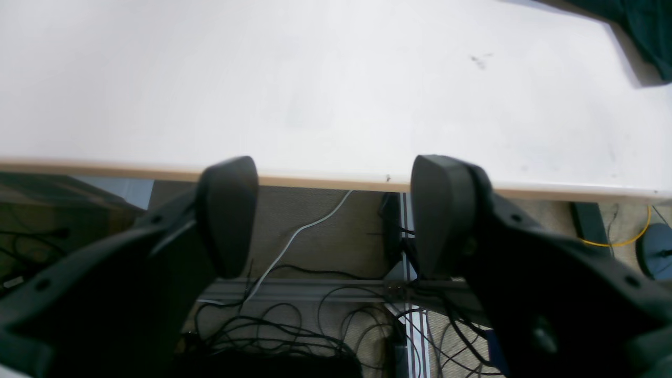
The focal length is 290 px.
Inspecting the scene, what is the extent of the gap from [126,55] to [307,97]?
0.503 feet

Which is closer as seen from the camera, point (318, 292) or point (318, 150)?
point (318, 150)

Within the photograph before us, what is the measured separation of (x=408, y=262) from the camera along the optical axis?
841 millimetres

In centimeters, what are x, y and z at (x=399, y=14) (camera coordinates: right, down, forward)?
(4.7, -14.7, 23.4)

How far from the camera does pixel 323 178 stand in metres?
0.192

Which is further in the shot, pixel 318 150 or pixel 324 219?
pixel 324 219

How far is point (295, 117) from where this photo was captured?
0.682 ft

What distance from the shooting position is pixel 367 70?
0.219 m

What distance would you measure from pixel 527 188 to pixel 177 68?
0.276m

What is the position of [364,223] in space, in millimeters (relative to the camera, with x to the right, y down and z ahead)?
(73, 100, 915)

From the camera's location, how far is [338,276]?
2.858 ft

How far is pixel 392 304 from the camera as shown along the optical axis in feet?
2.690

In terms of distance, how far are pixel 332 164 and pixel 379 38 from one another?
0.376 ft

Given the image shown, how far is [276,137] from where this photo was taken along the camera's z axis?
20.3 centimetres

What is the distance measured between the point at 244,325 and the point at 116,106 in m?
0.764

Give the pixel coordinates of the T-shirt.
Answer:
[651, 32]

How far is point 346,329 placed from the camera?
0.820 meters

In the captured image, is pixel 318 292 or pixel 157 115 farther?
pixel 318 292

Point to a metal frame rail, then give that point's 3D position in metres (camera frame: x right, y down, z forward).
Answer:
[316, 289], at (-0.074, 0.283, 0.832)
